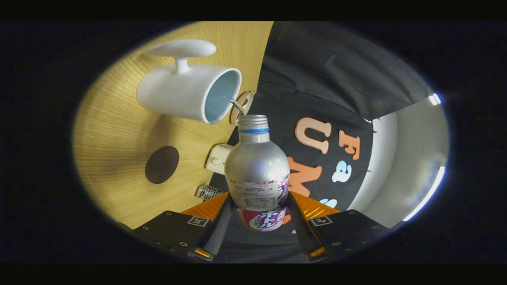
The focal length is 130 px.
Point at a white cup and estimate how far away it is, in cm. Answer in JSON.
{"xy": [182, 89], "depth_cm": 8.0}
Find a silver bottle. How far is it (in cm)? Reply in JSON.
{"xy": [258, 168], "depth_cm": 9.9}
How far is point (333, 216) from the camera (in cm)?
7.1
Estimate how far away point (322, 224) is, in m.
0.064
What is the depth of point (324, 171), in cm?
84.0
